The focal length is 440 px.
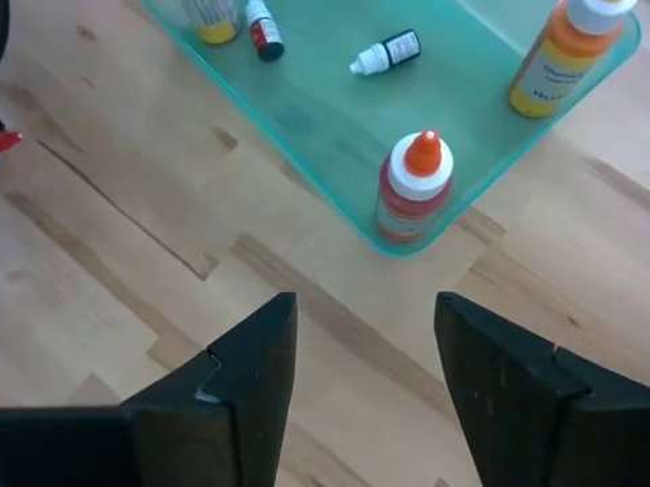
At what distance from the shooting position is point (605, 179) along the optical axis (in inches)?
10.89

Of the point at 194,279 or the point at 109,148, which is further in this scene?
the point at 109,148

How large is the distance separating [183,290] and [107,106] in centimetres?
14.8

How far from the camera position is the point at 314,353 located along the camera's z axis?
10.63 inches

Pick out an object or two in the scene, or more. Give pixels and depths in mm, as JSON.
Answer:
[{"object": "small dark bottle", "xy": [386, 54], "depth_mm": 287}, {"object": "green tray", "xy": [309, 94], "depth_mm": 305}, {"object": "orange bottle", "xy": [566, 61], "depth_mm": 225}]

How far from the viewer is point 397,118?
0.296 meters

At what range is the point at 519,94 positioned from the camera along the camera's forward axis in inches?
10.70

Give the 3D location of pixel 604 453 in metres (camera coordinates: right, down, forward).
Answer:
(0.035, 0.026, 0.054)

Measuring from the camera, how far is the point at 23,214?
0.306 metres

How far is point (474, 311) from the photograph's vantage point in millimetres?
95

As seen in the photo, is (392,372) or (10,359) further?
(10,359)

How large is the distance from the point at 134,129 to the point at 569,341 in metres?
0.318

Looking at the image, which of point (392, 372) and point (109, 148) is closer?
point (392, 372)

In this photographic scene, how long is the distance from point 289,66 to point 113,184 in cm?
14.8

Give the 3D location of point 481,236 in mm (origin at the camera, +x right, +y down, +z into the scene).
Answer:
(99, -5, 276)

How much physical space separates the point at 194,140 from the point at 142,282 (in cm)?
10.3

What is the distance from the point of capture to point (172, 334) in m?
0.280

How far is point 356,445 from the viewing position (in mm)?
257
